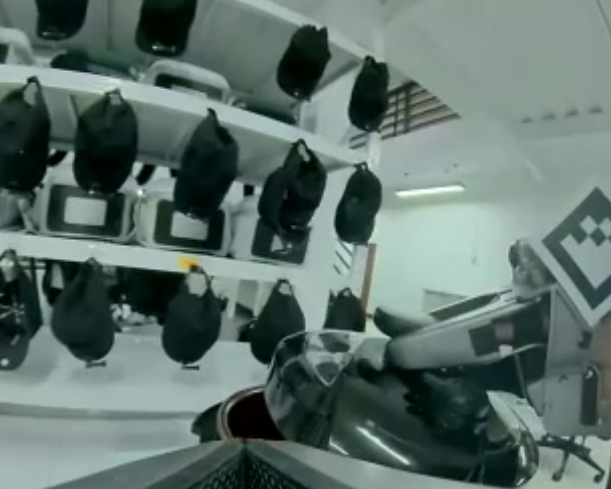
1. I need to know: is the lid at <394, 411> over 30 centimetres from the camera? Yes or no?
no
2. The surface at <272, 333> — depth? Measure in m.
about 0.818 metres
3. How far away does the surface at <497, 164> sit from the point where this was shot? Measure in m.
about 4.089 metres
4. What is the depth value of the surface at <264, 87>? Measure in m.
about 1.393 metres
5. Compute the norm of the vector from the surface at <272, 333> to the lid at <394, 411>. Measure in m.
about 0.667 metres
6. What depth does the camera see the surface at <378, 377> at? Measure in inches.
about 8.4 inches
